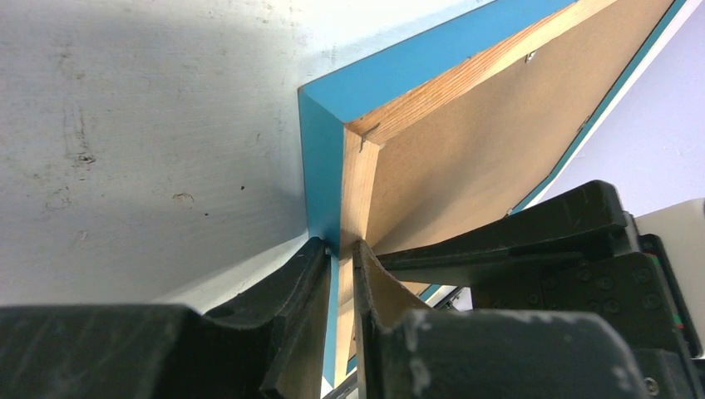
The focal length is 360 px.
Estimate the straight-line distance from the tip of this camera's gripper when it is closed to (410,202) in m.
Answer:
0.061

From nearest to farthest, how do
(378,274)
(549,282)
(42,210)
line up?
(42,210)
(378,274)
(549,282)

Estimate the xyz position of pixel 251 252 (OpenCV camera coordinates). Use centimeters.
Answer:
(-3.7, 1.8, 13.5)

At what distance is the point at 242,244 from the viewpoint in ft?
0.420

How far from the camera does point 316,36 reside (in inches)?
3.64

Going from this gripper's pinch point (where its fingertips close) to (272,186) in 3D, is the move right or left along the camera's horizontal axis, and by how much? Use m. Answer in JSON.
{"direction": "left", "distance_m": 0.021}

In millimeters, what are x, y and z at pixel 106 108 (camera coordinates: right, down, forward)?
(-47, -18, 69)

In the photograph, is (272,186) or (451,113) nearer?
(272,186)

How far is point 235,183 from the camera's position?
10.6cm

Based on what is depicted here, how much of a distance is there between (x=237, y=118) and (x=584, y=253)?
156 millimetres

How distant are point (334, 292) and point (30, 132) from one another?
12.8 centimetres

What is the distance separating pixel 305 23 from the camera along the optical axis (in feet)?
0.288

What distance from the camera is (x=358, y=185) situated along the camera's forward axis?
116 millimetres

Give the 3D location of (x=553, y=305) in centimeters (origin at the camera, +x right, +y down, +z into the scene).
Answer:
(9.7, 4.8, 17.0)

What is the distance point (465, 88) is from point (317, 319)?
0.297 ft

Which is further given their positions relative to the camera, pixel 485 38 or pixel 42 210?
pixel 485 38

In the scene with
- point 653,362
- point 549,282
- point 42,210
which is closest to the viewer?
point 42,210

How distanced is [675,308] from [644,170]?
720mm

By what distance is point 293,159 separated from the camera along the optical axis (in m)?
0.117

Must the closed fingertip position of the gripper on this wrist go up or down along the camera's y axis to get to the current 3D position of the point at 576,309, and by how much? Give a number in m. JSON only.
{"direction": "down", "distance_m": 0.030}

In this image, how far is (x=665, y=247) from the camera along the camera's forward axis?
5.82 inches

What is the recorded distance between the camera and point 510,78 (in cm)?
18.0

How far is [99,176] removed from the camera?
76 millimetres

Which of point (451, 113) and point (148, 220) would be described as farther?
point (451, 113)

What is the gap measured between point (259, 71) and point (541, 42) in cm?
11.8

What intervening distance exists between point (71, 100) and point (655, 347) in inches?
7.46

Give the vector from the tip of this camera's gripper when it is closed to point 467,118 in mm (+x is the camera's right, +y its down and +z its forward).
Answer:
(62, -58, 24)
